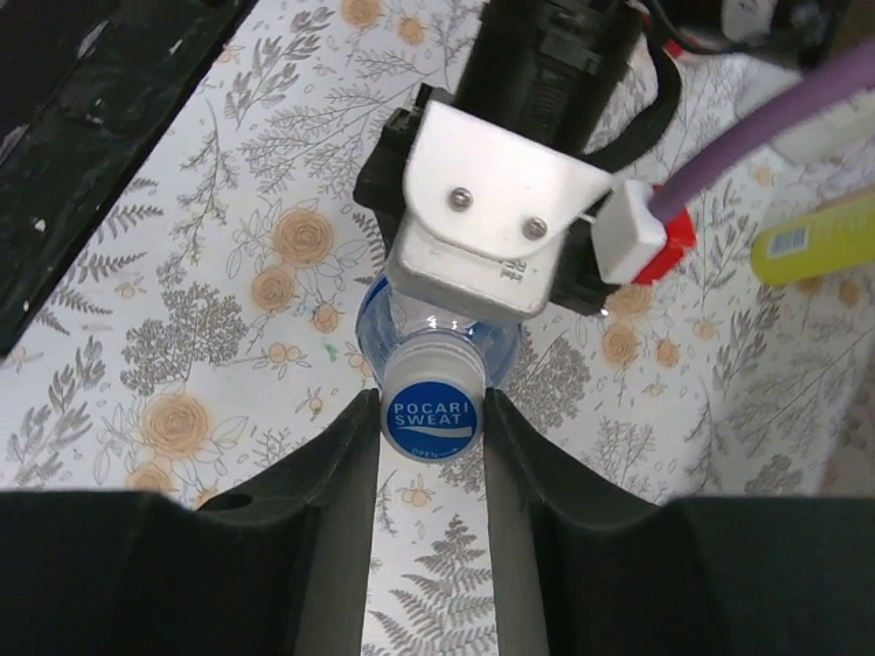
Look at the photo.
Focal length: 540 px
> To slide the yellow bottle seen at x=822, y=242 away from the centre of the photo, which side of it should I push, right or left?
left
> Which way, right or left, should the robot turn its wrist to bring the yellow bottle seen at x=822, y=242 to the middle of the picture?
right
